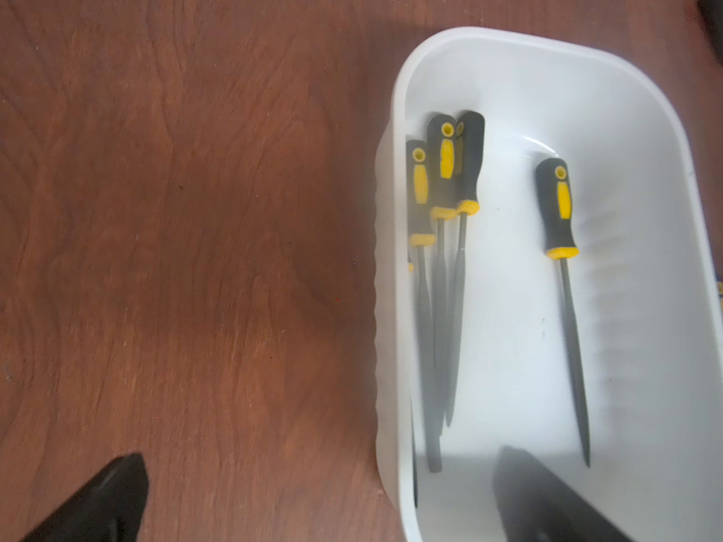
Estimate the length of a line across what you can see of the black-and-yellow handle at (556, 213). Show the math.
Physical span ~ 6.3 cm
Endpoints: (549, 158), (562, 258)
Span in pixels = sqrt((562 - 549)**2 + (258 - 158)**2) = 101 px
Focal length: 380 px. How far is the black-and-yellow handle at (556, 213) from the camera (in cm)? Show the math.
Distance = focal length * physical span / span in pixels = 380 * 6.3 / 101 = 23.7 cm
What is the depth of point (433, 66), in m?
0.210
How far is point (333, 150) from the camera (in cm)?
23.8
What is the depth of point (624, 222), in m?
0.235
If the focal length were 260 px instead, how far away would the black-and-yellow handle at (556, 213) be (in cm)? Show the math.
Distance = focal length * physical span / span in pixels = 260 * 6.3 / 101 = 16.2 cm
